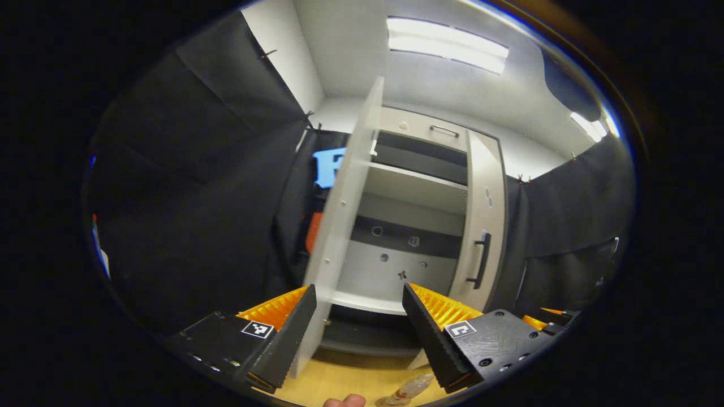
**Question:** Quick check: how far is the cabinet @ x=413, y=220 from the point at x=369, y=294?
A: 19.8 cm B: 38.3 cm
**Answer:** B

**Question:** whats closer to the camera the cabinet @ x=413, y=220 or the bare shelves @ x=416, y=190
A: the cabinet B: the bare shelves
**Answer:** B

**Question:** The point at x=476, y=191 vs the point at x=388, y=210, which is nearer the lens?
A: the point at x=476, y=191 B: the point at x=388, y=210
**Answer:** A

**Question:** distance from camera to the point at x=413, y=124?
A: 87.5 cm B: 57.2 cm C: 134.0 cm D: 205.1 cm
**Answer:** B

